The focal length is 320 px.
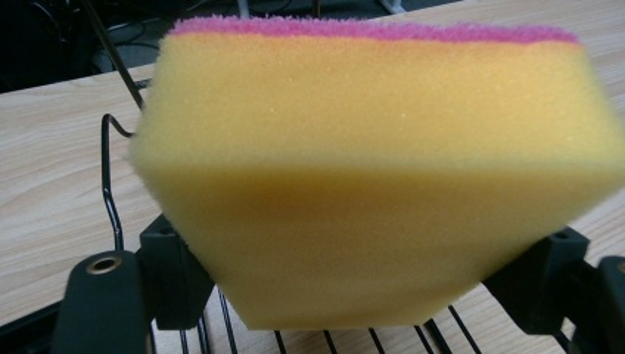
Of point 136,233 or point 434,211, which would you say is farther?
point 136,233

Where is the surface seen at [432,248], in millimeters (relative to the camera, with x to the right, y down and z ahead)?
(22, 13, 58)

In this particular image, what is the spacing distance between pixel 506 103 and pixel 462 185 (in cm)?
1.2

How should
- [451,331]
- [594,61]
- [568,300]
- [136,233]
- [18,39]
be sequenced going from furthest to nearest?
[18,39]
[594,61]
[136,233]
[451,331]
[568,300]

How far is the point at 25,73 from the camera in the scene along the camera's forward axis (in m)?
1.12

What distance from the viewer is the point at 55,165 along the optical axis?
219mm

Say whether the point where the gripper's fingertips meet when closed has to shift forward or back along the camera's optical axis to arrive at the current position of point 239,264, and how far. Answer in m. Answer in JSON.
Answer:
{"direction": "back", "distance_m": 0.052}

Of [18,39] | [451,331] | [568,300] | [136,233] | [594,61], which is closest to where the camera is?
[568,300]

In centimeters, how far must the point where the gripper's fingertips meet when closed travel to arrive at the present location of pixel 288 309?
4.1

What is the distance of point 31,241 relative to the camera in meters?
0.19

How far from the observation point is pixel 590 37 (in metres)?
0.31

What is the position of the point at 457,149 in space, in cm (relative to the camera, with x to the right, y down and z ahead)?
(1.7, -0.3, 3.7)

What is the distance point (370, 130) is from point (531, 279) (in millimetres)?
58

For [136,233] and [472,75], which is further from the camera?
[136,233]

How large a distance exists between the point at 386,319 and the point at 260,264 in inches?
2.62

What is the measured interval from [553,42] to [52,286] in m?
0.23

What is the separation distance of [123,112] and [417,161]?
27.1 cm

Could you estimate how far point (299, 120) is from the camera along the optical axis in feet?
0.12

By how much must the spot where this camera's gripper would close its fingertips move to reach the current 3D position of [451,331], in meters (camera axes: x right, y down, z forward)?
(0.060, 0.069, 0.044)

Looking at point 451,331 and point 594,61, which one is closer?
point 451,331

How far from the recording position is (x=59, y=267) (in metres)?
0.18

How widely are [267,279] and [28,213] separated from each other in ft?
0.69

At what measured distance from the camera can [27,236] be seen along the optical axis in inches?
7.41

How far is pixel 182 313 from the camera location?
2.81 inches

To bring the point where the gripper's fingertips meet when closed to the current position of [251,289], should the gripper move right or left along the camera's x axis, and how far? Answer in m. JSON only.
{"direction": "left", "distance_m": 0.024}

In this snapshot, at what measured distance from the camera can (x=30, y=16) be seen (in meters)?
1.07

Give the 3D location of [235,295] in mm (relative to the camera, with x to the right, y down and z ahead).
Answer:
(-19, 29, 79)
